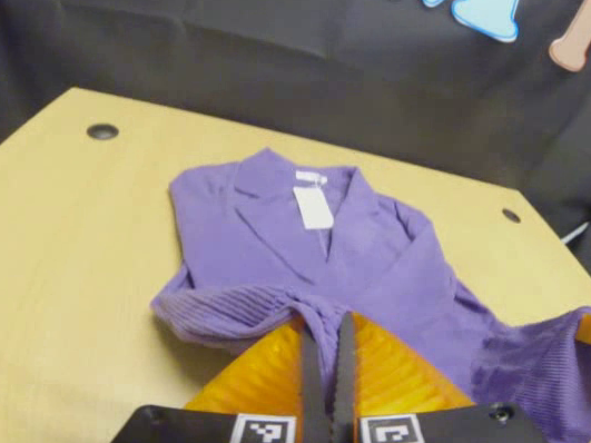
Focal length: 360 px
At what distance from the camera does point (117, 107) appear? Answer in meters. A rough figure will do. Looks like 0.65 m.
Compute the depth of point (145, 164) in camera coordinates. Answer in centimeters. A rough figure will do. Close to 54 cm.
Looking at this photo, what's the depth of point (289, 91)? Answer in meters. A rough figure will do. 0.73 m from the camera.
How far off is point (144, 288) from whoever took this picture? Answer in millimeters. It's roughly 365 mm from the lens.
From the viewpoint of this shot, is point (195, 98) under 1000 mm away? Yes
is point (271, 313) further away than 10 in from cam No
